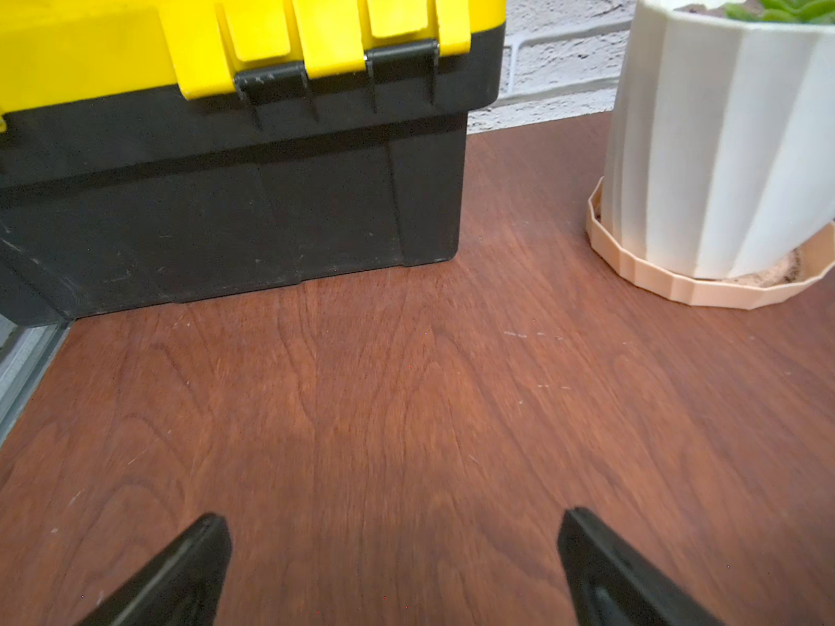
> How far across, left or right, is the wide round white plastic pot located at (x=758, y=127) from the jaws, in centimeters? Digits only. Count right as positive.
15.1
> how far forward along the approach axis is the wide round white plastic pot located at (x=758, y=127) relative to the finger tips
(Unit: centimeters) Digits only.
10.3
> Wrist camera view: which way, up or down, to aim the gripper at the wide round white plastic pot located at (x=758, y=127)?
up
